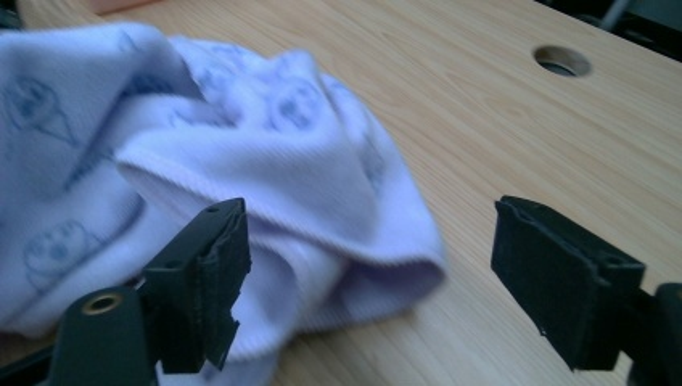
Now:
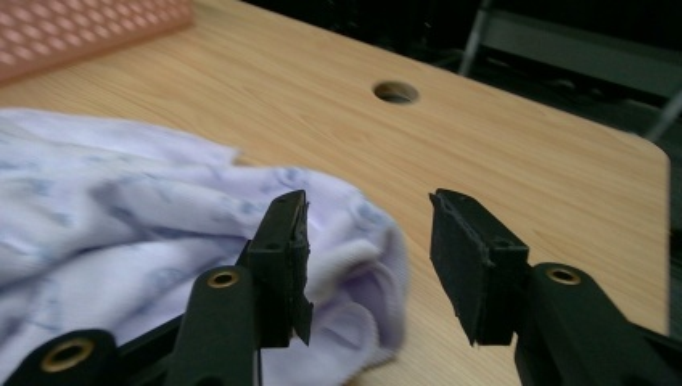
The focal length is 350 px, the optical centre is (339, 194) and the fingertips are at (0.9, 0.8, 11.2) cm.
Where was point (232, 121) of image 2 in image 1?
[371, 70]
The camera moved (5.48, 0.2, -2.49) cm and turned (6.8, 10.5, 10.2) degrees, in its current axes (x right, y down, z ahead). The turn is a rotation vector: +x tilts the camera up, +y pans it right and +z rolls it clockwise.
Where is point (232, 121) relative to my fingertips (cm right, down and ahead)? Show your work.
In image 1: (371, 70)
Lens distortion: small
Corrected for the turn = (371, 70) rotated by (-6.8, -10.5, -10.2) degrees = (289, 116)
Parallax in x = 289 - 232 = 57 px
Pixels from centre = 289 - 339 = -50 px
Depth = (focal length * move right - pixels from centre * move ahead) / parallax = (350 * 5.48 - (-50) * (-2.49)) / 57 = (1918 - 124.5) / 57 = 1793.5 / 57 = 31.5 cm
Right of the camera = (x - centre x) * depth / focal length = (232 - 339) * 31.5 / 350 = -9.6 cm
Down from the camera = (y - centre y) * depth / focal length = (121 - 194) * 31.5 / 350 = -6.6 cm
From the fingertips = (right, down, depth) - fingertips = (-9.6, -6.6, 31.5) - (0.9, 0.8, 11.2) = (-10.5, -7.4, 20.3) cm
Between the fingers? no
